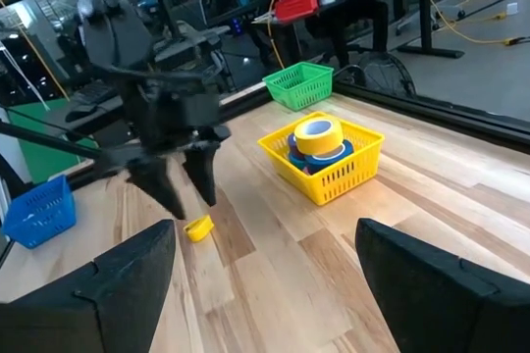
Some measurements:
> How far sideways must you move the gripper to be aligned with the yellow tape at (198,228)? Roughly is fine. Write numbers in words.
Seven centimetres left.
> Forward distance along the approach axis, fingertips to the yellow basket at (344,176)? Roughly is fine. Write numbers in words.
Twenty-seven centimetres.
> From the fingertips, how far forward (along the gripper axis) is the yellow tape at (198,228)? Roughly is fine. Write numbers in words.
Twenty-eight centimetres.
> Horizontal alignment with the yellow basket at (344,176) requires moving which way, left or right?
Right.
